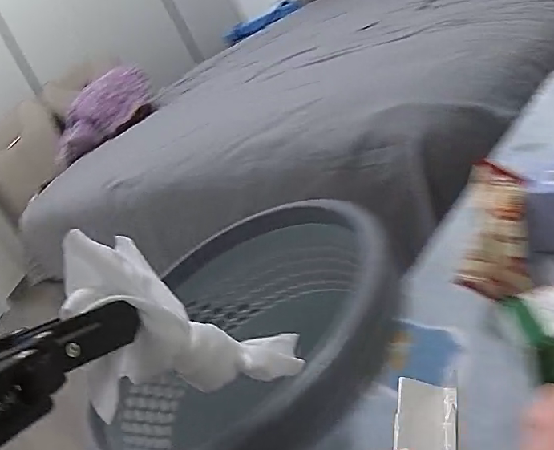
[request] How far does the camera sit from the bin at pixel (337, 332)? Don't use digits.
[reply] twenty-six centimetres
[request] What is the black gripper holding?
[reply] The gripper is holding a crumpled white tissue or cloth.
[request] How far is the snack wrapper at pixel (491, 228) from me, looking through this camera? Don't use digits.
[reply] twenty-six centimetres
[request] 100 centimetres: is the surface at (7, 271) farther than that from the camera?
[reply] yes
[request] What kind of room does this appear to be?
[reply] A bedroom
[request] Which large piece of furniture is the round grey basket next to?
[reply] The basket is next to a bed with a grey cover.
